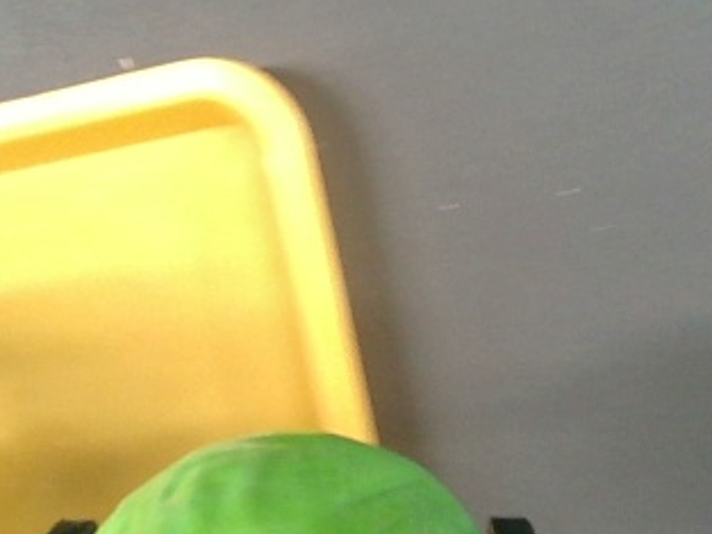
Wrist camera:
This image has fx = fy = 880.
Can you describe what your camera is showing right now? A yellow tray with a raised rim and rounded corner sits on a plain grey surface, partly cut off at the left. At the bottom edge is a rounded green object, with small dark parts on either side of it that look like gripper tips. The rest of the grey surface is mostly bare, apart from a few small pale marks.
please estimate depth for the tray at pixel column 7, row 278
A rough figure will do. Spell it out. Thirty-six centimetres
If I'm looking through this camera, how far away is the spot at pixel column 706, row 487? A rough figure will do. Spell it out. Thirty-three centimetres
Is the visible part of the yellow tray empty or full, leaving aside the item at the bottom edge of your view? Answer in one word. Empty
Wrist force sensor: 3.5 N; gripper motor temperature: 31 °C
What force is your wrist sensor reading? 3.5 N
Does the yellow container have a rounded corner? Yes, it does.
